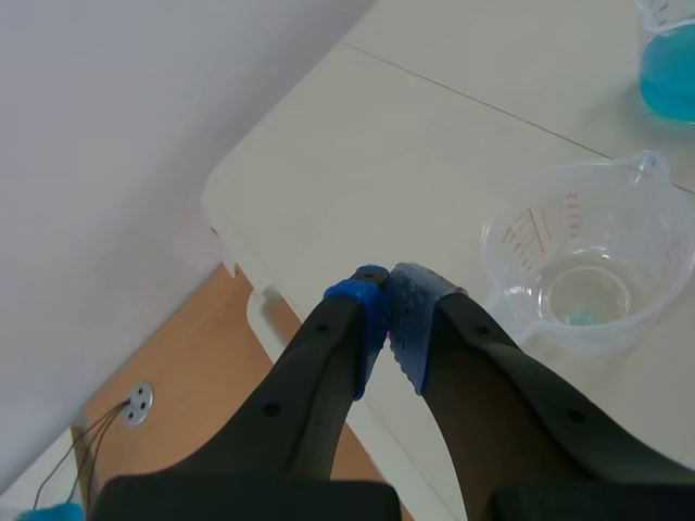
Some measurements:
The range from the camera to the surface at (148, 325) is 30.9in.
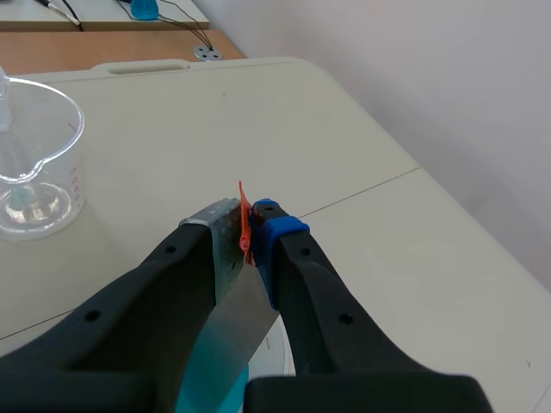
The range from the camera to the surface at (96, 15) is 31.9in.
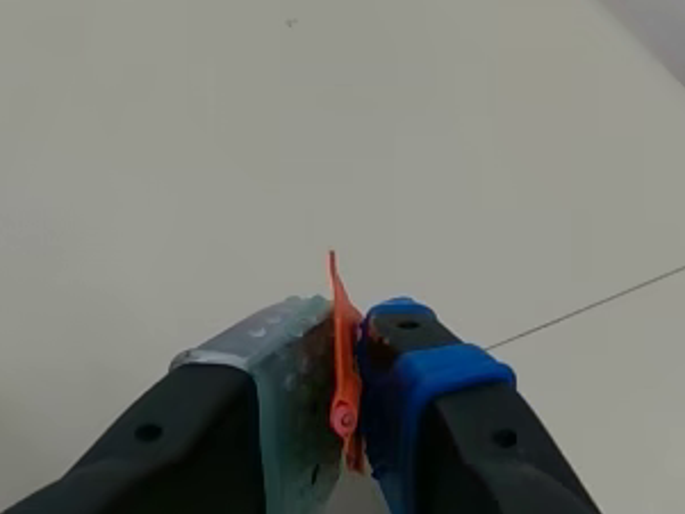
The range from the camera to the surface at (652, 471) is 12.2in.
